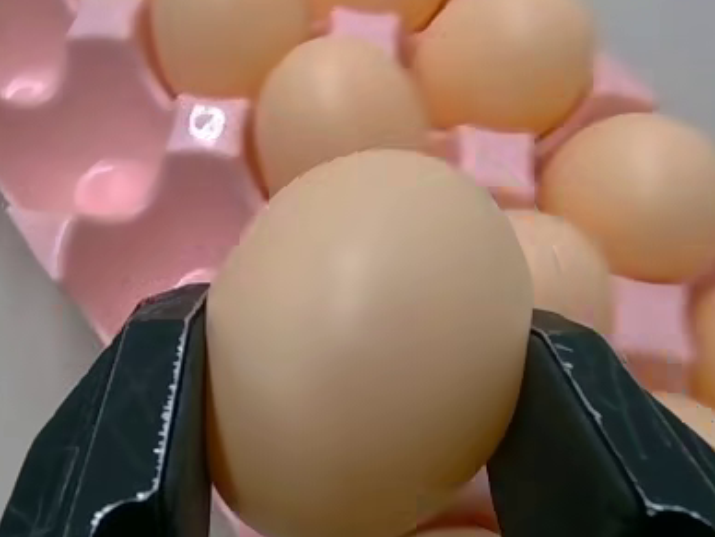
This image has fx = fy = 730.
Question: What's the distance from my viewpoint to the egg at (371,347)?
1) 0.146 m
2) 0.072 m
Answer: 2)

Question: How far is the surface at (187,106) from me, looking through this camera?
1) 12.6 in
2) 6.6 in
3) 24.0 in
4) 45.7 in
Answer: 2)

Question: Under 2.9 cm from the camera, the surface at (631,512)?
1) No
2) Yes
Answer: 1)

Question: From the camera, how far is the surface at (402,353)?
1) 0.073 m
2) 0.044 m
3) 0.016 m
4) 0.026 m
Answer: 1)

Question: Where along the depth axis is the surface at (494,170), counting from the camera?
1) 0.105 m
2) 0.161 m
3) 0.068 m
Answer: 2)

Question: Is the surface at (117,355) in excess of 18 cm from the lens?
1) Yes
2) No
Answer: 2)

